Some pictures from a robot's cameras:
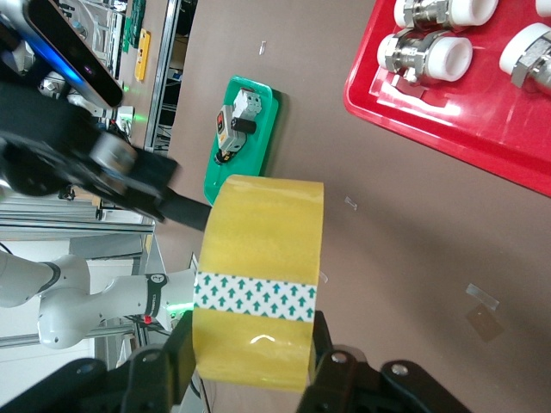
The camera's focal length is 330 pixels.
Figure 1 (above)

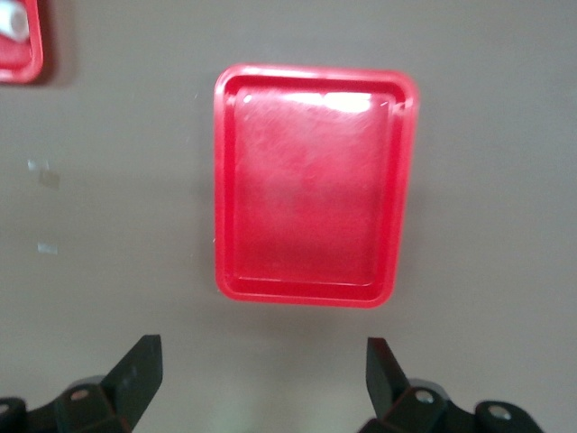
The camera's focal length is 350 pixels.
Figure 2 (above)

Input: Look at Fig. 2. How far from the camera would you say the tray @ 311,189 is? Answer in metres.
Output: 0.51 m, roughly.
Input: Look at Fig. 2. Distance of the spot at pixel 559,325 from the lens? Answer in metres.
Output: Approximately 0.55 m.
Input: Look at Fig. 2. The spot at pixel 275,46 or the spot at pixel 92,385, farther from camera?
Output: The spot at pixel 275,46 lies farther out.
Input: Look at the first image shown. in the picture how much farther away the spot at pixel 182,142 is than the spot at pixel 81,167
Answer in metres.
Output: Just about 1.04 m.
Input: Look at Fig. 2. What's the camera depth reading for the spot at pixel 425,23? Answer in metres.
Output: The depth is 0.45 m.
